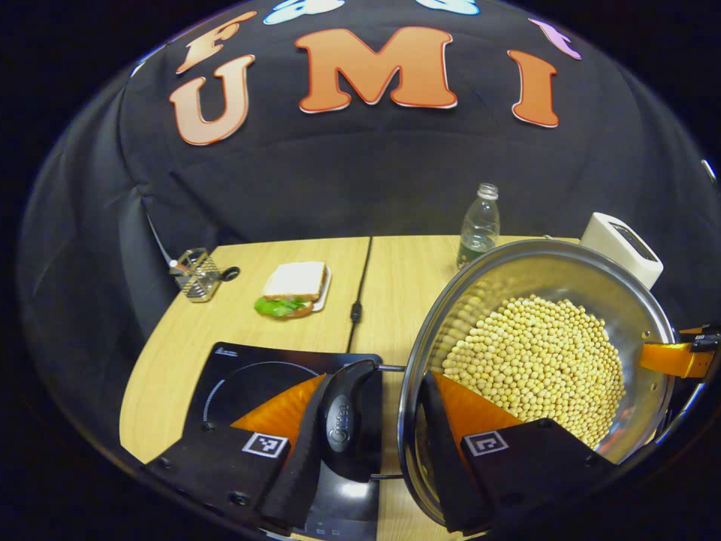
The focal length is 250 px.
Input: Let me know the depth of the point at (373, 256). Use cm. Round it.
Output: Its depth is about 55 centimeters.
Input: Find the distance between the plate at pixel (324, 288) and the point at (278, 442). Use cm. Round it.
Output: Roughly 39 centimeters in a straight line.
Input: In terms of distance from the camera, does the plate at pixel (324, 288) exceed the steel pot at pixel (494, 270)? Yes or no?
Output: yes
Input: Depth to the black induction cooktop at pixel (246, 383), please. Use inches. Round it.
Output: It's about 10 inches away.
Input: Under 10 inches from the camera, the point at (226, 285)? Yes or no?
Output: no
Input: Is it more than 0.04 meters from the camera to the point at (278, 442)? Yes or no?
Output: yes
